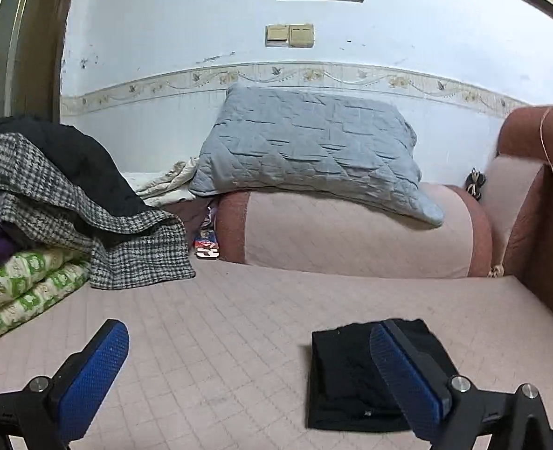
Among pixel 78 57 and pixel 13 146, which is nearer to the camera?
pixel 13 146

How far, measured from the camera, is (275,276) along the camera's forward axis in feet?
2.150

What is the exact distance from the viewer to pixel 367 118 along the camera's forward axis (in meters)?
0.760

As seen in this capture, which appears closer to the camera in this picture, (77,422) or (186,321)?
(77,422)

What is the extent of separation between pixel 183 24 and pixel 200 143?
1.711 ft

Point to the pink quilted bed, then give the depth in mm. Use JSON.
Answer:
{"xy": [233, 344], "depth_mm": 407}

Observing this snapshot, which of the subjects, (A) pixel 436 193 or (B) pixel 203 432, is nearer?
(B) pixel 203 432

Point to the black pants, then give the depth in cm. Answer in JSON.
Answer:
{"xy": [350, 381], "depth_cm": 28.4}

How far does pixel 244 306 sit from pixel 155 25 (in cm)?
115.5

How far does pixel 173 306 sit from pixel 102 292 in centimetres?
16.9

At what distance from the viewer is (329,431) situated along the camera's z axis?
25.8cm

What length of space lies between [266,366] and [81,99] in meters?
1.371

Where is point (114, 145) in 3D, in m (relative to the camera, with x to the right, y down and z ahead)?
(-0.694, -0.353, 1.067)

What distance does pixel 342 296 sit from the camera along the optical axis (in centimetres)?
57.4

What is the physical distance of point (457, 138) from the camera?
34.29 inches

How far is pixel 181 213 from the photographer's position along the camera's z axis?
0.712 metres

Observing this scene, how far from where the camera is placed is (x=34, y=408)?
0.042 metres

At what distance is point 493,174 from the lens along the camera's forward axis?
2.630 ft

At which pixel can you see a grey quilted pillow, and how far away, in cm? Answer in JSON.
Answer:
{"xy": [313, 152], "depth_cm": 70.0}

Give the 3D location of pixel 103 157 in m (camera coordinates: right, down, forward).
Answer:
(-0.372, -0.153, 0.529)
